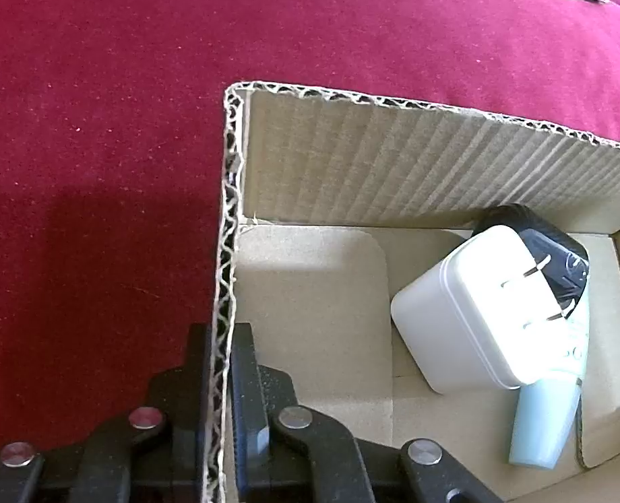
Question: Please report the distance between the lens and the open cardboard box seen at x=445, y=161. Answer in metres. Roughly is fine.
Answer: 0.16 metres

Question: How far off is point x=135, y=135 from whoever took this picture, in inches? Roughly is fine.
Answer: 7 inches

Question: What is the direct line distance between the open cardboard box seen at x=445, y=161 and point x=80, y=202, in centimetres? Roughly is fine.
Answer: 16 centimetres

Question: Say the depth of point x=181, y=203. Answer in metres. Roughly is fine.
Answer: 0.18 metres

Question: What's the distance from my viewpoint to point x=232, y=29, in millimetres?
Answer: 221 millimetres

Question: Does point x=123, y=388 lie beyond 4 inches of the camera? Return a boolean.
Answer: true

